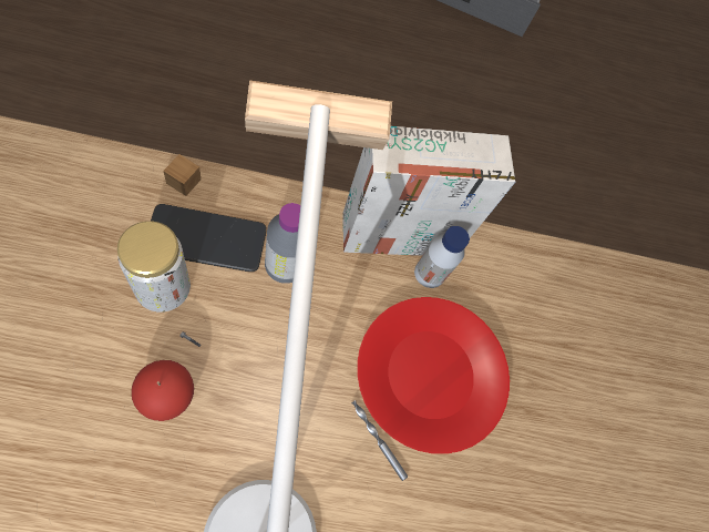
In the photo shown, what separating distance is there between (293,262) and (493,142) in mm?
267

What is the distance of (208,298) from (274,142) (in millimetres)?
1224

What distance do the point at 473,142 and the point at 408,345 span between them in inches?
10.59

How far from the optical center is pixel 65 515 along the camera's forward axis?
2.035 ft

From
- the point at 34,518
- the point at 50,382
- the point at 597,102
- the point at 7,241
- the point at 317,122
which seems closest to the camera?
the point at 317,122

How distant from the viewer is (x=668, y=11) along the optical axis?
2.449m

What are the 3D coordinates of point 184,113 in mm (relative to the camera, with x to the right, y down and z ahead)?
(-540, -484, 1863)

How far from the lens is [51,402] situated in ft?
2.166

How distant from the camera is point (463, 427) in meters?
0.717

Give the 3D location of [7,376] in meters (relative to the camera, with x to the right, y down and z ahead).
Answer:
(-0.393, 0.125, 0.663)

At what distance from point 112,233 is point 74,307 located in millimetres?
105

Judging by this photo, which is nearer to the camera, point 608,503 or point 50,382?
point 50,382

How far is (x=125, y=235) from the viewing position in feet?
2.029

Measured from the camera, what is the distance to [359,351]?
0.724 metres

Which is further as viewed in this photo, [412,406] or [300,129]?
[412,406]

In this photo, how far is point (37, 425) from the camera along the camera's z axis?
0.649 m

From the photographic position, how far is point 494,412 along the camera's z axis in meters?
0.726
